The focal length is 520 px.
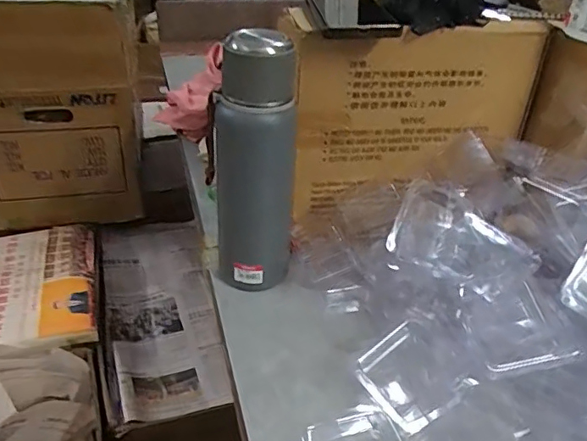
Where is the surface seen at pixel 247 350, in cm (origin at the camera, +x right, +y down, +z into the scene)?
(-4.8, 13.5, 53.9)

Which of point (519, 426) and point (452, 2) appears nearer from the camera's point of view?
point (519, 426)

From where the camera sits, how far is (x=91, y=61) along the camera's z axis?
1011mm

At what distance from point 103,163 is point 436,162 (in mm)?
756

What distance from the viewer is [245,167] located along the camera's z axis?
54.1 cm

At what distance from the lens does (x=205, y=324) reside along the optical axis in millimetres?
1044

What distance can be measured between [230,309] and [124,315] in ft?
1.82

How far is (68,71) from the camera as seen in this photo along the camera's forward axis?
1.02m

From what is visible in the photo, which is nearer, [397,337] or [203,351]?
[397,337]

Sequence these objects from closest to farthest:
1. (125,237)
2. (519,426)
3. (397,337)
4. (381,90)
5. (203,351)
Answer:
1. (519,426)
2. (397,337)
3. (381,90)
4. (203,351)
5. (125,237)

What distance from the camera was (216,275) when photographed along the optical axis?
62.5 cm

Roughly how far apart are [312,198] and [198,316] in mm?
519

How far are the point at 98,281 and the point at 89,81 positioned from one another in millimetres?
405

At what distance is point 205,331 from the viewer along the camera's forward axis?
1033 mm

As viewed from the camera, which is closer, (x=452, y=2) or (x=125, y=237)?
(x=452, y=2)

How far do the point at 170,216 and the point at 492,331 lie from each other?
1.08 metres

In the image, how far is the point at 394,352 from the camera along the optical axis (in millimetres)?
508

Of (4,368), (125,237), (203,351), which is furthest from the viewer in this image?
(125,237)

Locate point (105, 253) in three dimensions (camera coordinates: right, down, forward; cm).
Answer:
(-43.8, 7.8, 120.5)

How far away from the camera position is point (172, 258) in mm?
1258

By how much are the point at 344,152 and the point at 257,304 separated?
0.681ft

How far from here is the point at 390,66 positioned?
0.57 meters

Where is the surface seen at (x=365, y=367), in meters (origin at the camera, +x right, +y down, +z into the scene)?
(0.069, 0.140, 0.497)
